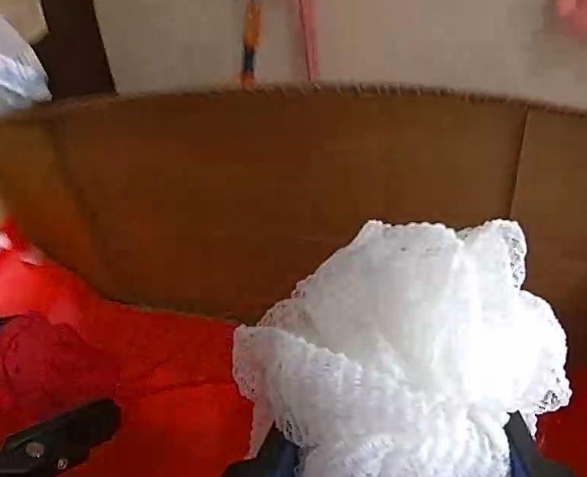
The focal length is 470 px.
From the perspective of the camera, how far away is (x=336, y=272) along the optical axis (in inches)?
4.55

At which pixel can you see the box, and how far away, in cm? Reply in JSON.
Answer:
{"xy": [319, 176], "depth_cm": 17.4}

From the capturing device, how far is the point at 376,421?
0.090 m

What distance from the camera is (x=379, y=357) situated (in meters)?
0.097

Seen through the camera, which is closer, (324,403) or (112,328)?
(324,403)

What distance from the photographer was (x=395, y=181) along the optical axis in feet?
0.536

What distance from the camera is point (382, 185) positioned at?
0.548 ft

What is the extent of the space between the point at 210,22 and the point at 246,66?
0.276 metres

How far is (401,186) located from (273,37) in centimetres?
108.6

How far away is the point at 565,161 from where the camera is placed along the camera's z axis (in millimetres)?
132

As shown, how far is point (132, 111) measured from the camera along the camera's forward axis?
18.2 cm

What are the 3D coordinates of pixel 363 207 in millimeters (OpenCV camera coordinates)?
(26, -12, 176)

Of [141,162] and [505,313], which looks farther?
[141,162]

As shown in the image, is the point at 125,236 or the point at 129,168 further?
the point at 125,236

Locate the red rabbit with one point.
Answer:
(37, 361)

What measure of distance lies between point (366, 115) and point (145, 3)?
1.360 meters

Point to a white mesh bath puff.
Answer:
(404, 375)

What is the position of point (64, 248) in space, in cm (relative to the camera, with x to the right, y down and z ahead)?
(-14.4, 0.2, 26.8)

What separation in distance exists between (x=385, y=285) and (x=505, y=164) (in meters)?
0.071

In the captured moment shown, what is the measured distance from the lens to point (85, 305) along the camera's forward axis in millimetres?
279
